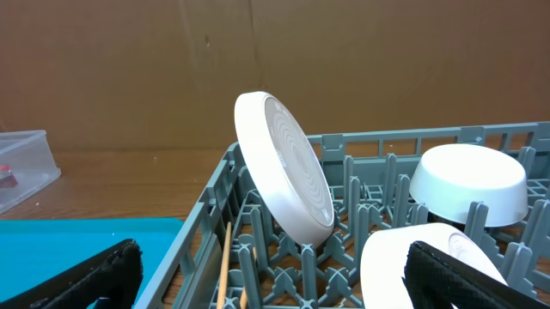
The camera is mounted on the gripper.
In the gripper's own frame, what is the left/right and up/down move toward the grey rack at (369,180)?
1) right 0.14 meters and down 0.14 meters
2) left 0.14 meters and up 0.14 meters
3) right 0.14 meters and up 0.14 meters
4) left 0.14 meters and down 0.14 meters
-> 1)
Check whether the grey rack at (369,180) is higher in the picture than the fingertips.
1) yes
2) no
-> 1)
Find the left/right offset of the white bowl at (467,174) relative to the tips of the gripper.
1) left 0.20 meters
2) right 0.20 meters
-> 2)
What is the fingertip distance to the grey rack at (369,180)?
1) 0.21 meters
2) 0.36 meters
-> 2)
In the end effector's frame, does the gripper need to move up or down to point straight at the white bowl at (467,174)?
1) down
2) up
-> 1)
